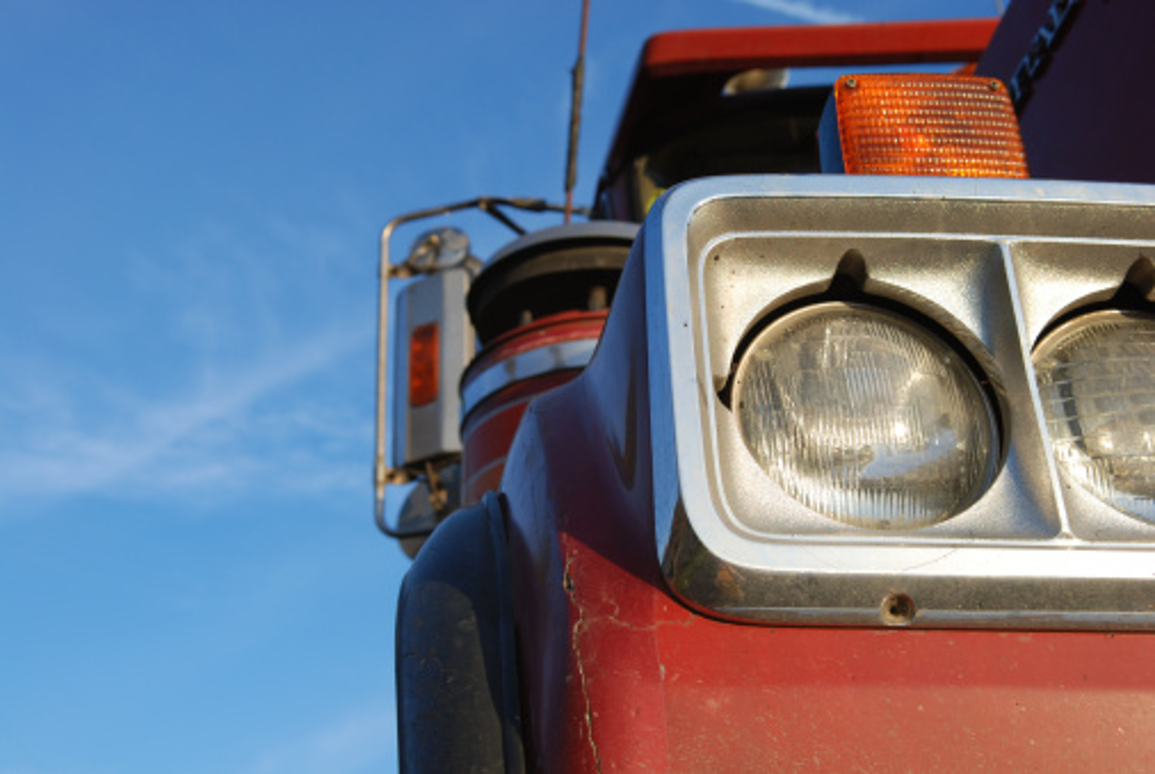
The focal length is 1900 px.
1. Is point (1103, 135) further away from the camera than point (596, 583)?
yep
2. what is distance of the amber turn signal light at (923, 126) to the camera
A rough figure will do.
111cm
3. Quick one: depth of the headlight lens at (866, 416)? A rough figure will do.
98cm
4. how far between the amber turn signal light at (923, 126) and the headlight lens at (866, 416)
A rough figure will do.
22cm
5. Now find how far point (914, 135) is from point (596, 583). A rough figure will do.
33cm
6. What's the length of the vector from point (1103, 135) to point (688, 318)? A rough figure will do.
61cm
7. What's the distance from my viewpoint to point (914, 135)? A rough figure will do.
110cm
